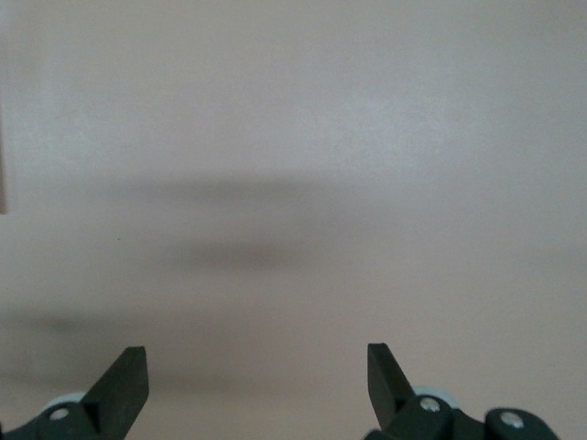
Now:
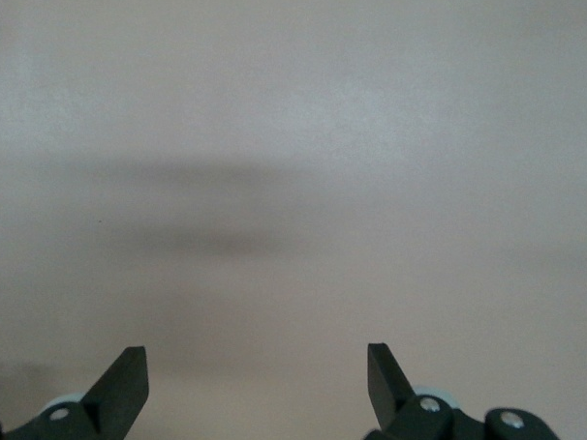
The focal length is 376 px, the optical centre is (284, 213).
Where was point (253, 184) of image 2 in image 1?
[263, 198]
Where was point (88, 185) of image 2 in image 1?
[107, 204]
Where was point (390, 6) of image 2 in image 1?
[392, 16]
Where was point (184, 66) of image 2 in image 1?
[193, 87]
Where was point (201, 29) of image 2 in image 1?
[209, 51]
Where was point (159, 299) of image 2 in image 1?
[176, 314]
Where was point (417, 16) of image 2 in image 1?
[419, 24]
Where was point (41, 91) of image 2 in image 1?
[63, 118]
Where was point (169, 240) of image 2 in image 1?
[184, 255]
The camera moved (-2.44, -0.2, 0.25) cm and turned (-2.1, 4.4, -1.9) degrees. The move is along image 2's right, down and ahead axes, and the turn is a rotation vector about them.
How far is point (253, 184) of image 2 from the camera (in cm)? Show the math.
In image 1: (263, 198)
Lens distortion: small
With the camera's turn undone = (263, 198) rotated by (2.1, -4.4, 1.9) degrees = (235, 183)
Parallax in x = 235 - 253 = -18 px
Pixels from centre = 235 - 284 = -49 px
Depth = (focal length × move right - pixels from centre × move ahead) / parallax = (376 × (-2.44) - (-49) × 0.25) / (-18) = (-917.44 - (-12.25)) / (-18) = -905.19 / (-18) = 50.3 cm
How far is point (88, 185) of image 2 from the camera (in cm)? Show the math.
In image 1: (107, 204)
Lens distortion: small
With the camera's turn undone = (107, 204) rotated by (2.1, -4.4, 1.9) degrees = (71, 183)
Parallax in x = 71 - 88 = -17 px
Pixels from centre = 71 - 284 = -213 px
Depth = (focal length × move right - pixels from centre × move ahead) / parallax = (376 × (-2.44) - (-213) × 0.25) / (-17) = (-917.44 - (-53.25)) / (-17) = -864.19 / (-17) = 50.8 cm
